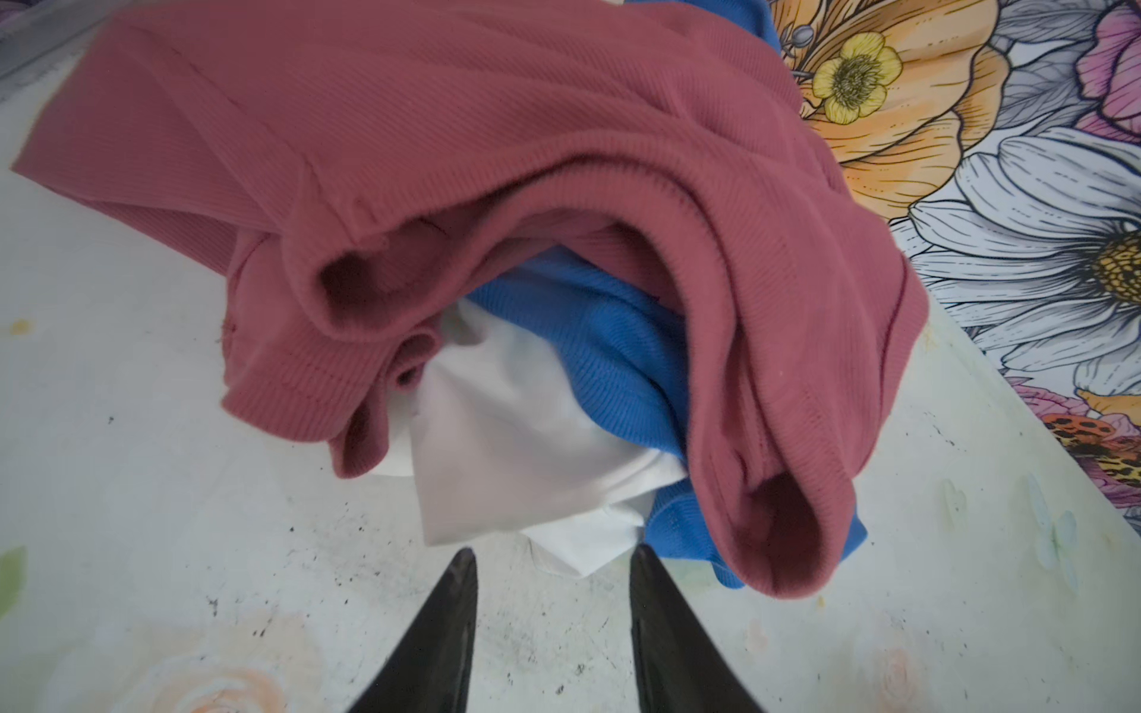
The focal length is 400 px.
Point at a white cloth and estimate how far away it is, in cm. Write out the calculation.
Pixel: (517, 464)
Edge pixels: (454, 542), (570, 387)
Span in pixels = √((570 − 454)² + (542 − 387)²) = 194 px
Physical span ≈ 5.0 cm
Depth = focal length × physical span ÷ span in pixels = 400 × 5.0 ÷ 194 = 10.3 cm
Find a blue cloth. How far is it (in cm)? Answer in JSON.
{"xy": [615, 337], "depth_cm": 11.8}
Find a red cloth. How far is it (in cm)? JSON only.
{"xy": [358, 152], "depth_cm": 9.7}
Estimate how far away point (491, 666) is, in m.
0.168
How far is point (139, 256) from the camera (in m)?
0.145
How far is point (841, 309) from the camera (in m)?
0.117
